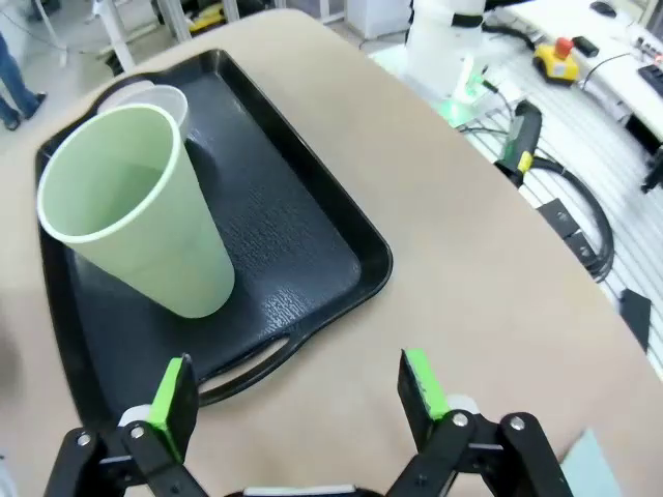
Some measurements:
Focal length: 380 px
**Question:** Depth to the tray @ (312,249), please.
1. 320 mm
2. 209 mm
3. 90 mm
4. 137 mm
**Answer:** 1

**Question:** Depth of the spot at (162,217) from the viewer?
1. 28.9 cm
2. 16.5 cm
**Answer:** 2

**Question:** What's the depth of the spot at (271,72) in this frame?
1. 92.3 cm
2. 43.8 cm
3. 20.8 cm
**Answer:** 2

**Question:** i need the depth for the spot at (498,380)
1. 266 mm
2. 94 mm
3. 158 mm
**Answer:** 1

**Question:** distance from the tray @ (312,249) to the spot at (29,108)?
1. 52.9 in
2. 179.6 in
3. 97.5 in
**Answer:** 3

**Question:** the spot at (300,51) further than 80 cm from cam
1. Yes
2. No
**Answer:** 2

